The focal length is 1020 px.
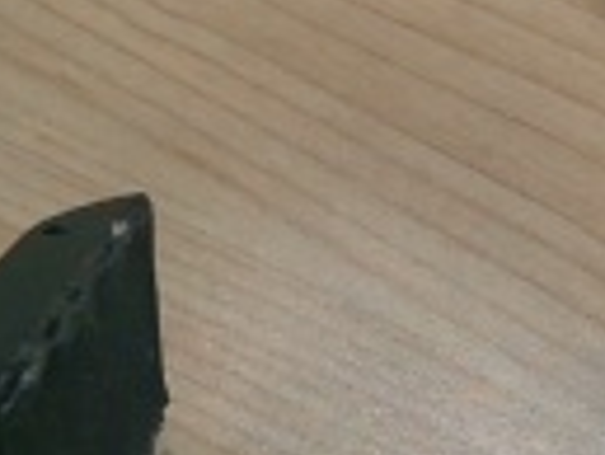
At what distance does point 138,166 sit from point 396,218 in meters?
0.036

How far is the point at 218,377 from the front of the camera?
125 mm

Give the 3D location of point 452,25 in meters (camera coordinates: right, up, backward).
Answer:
(0.023, 0.030, -0.151)

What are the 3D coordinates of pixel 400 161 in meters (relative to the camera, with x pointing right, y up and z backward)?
(0.014, 0.009, -0.139)

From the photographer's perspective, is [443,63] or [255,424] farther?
[443,63]

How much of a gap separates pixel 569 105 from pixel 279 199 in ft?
0.144

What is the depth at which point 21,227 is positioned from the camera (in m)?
0.138

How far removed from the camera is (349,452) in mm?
120

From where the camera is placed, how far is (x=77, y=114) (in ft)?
0.481

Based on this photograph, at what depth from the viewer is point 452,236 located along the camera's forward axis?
13.3 cm

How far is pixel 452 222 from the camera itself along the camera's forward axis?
13.4 centimetres

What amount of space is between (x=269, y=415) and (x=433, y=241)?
3.1 centimetres

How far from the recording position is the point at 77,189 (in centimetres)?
14.0

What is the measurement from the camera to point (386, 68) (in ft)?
0.486

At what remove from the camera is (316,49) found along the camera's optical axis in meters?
0.150

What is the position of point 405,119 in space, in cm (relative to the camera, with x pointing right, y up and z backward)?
(1.5, 1.5, -14.3)

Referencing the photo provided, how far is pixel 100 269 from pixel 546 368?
6.2 centimetres

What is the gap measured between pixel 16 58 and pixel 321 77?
0.146ft
